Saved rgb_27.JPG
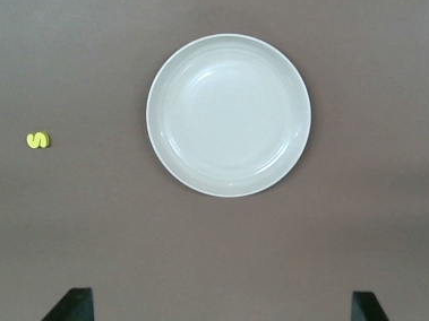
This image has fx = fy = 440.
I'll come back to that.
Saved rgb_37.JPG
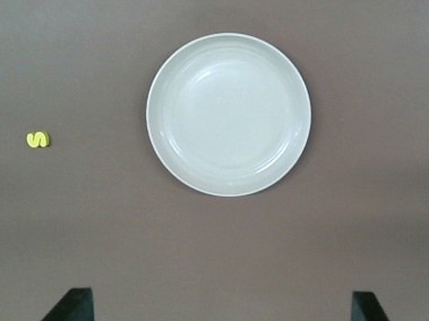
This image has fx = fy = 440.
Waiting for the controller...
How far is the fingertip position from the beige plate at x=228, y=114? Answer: about 39.2cm
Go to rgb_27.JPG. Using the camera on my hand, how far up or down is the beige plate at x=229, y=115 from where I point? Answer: up by 4.8cm
